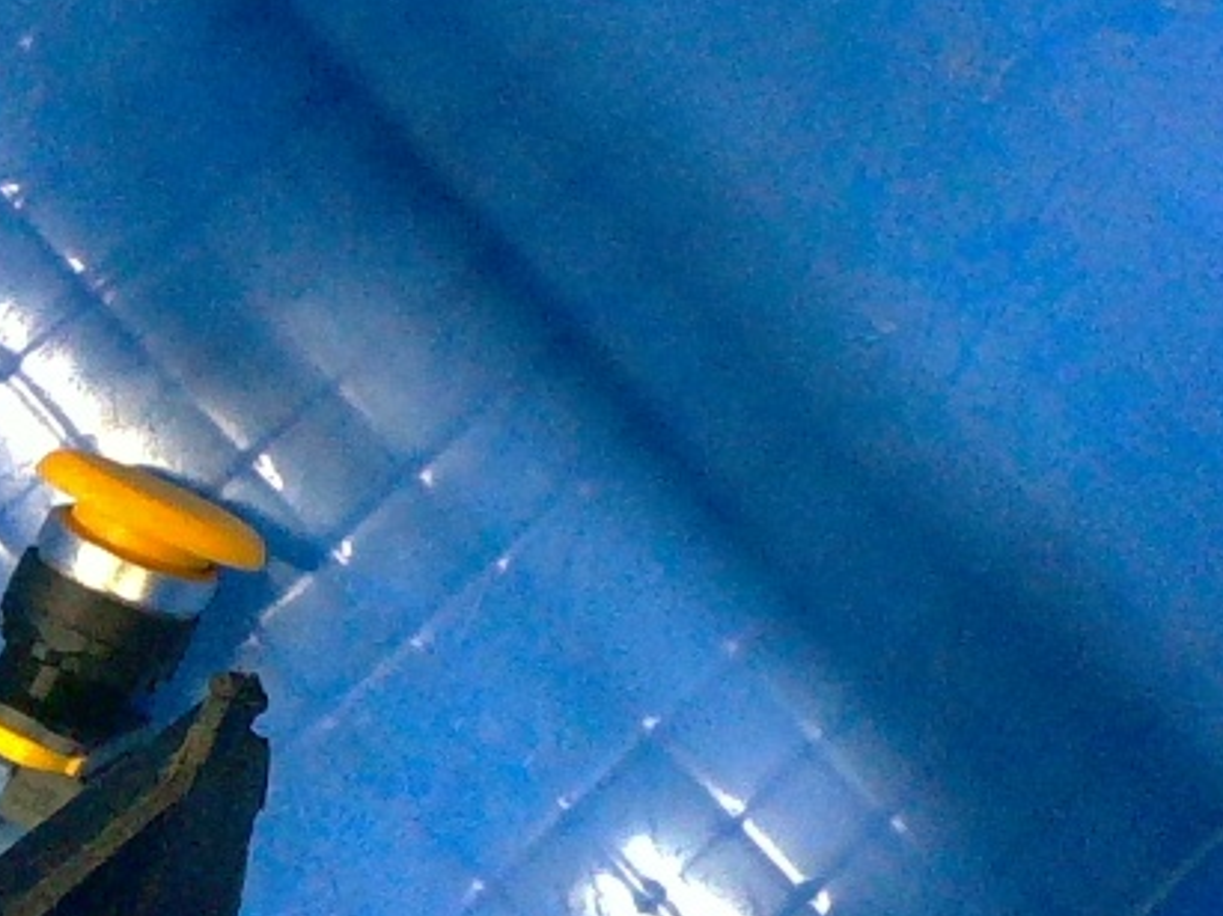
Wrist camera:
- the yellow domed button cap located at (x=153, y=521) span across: 0.5 inches
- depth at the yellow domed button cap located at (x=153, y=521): 7.3 inches
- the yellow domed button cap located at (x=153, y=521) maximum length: 1.4 inches
